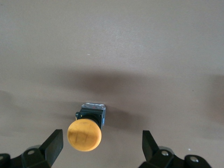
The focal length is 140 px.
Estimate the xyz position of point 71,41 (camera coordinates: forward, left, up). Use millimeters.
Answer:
(210, 64, 67)

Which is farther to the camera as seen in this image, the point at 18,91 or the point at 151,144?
the point at 18,91

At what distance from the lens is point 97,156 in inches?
9.43

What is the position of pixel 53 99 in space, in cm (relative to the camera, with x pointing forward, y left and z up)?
(22.4, 9.9, -2.4)

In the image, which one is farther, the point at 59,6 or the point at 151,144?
the point at 59,6

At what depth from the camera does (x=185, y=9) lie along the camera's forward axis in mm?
202

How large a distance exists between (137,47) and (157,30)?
4.0 cm

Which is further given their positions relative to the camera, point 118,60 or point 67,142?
point 67,142

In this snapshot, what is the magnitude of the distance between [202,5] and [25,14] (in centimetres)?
26.7

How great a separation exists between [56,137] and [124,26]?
176 mm

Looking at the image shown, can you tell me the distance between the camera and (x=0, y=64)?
8.52 inches

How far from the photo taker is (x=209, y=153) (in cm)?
23.7

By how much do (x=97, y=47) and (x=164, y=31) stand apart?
0.11 meters

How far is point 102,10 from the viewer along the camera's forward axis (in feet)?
0.67

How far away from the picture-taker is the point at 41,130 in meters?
0.23

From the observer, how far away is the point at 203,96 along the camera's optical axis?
8.74 inches

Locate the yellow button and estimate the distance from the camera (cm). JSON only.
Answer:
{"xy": [84, 134], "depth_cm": 14.8}

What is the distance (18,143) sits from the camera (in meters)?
0.24
